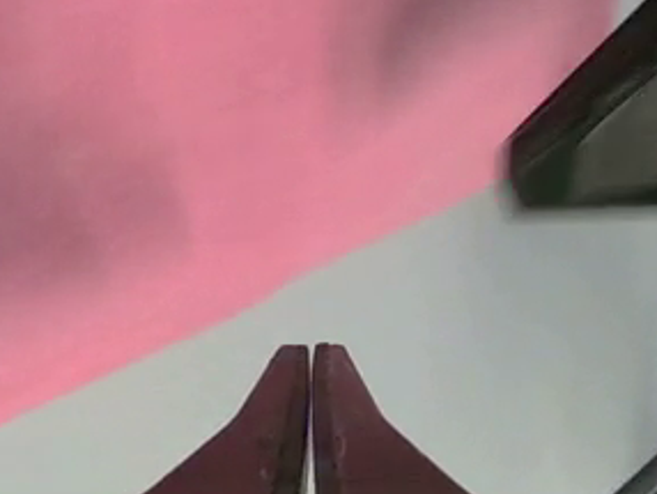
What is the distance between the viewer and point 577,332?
14.85 inches

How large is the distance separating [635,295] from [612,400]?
5.9 centimetres

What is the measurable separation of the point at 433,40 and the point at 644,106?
8.4cm

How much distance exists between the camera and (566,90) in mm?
162

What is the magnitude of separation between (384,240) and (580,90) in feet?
0.378

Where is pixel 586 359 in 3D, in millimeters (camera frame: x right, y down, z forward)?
(113, 49, 393)

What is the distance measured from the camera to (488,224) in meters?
0.301

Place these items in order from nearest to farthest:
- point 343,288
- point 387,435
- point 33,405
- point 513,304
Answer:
1. point 387,435
2. point 33,405
3. point 343,288
4. point 513,304

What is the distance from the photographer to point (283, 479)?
90 millimetres

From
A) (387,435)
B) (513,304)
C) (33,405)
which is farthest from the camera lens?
(513,304)

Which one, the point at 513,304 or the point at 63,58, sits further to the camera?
the point at 513,304

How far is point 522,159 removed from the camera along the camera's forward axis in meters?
0.162

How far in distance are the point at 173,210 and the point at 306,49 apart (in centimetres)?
4.6

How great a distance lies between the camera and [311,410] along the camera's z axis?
0.115m

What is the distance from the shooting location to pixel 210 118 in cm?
18.6

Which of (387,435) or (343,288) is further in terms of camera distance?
(343,288)

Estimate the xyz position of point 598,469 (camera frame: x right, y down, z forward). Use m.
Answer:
(0.136, 0.112, 0.450)

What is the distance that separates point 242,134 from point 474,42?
0.256 feet

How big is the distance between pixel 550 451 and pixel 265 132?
260mm

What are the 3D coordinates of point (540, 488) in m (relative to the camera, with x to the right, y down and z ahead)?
(0.098, 0.111, 0.412)

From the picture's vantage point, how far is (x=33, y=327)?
0.588ft

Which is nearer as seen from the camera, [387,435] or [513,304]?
[387,435]

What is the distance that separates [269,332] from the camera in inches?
9.69
